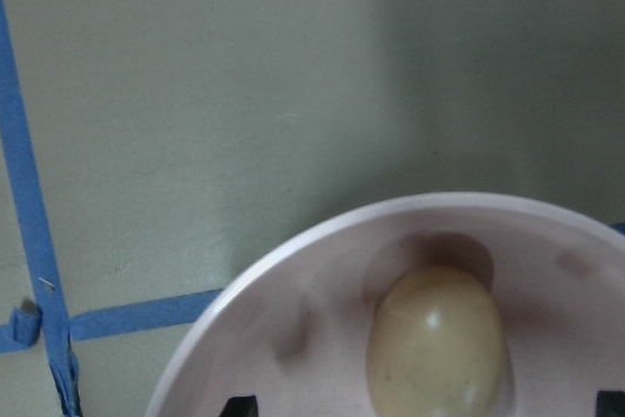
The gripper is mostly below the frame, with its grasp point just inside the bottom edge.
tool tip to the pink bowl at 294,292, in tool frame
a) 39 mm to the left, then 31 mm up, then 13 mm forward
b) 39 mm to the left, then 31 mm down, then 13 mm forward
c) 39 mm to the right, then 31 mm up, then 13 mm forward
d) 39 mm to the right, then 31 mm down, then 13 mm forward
a
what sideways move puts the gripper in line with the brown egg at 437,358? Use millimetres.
5 mm to the right
